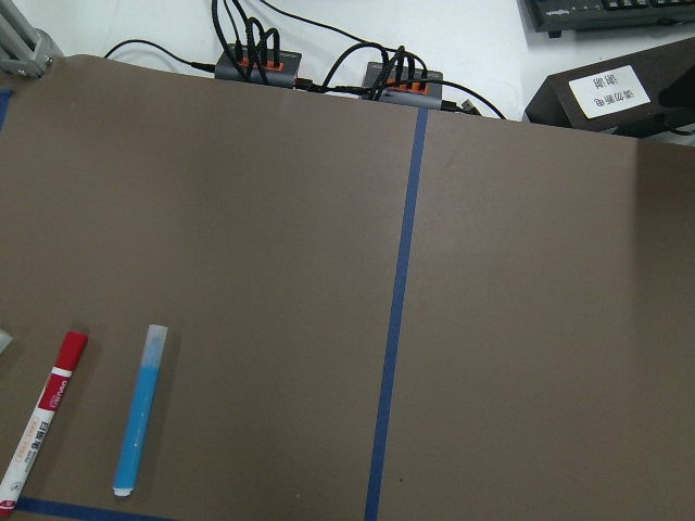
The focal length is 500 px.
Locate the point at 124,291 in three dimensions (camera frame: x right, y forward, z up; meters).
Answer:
(-0.195, 0.437, -0.028)

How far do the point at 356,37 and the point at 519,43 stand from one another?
21.1cm

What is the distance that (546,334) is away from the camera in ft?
1.442

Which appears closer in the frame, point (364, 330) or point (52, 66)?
point (364, 330)

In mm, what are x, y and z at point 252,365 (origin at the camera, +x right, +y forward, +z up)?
(-81, 424, -90)

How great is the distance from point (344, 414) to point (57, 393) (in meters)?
0.232

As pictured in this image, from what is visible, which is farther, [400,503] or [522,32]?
[522,32]

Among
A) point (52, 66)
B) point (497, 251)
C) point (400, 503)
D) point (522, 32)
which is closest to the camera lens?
point (400, 503)

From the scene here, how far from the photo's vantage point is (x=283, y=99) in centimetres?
49.4

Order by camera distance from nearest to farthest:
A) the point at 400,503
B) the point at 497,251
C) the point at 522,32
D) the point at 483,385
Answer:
the point at 400,503, the point at 483,385, the point at 497,251, the point at 522,32

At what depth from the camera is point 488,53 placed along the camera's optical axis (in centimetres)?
64.2

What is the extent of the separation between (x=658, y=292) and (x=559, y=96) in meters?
0.234

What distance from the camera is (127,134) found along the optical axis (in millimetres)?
478

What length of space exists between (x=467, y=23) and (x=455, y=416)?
0.504 metres

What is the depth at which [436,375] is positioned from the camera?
427mm

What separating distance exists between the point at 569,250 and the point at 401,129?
19.5 cm

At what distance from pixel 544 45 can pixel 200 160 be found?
469 millimetres

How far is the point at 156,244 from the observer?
44.9cm

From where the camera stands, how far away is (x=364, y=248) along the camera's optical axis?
0.456 metres

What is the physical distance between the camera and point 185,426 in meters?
0.409

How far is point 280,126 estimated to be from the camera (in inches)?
19.14

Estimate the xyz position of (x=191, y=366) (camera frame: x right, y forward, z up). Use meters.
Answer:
(-0.131, 0.422, -0.091)

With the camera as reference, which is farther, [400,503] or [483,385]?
[483,385]
